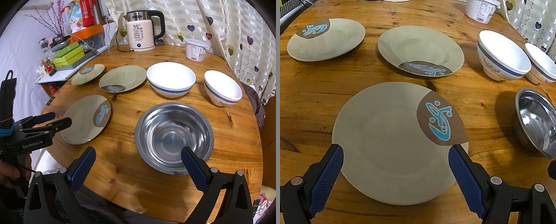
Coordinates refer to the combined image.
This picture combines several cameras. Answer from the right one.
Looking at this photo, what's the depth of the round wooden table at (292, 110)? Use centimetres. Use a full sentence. In camera coordinates, the round wooden table at (292, 110) has a depth of 17.3 cm.
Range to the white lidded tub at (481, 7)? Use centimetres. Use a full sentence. The camera sees the white lidded tub at (481, 7) at a depth of 41.3 cm.
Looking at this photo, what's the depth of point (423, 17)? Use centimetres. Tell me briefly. Looking through the camera, point (423, 17) is about 38.5 cm away.
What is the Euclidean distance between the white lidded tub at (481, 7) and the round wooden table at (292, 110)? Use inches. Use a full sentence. The vector from the white lidded tub at (481, 7) to the round wooden table at (292, 110) has a length of 21.3 in.
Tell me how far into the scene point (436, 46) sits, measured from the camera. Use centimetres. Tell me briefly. Along the camera's viewing axis, point (436, 46) is 29.2 cm out.
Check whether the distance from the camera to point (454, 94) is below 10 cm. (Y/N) N
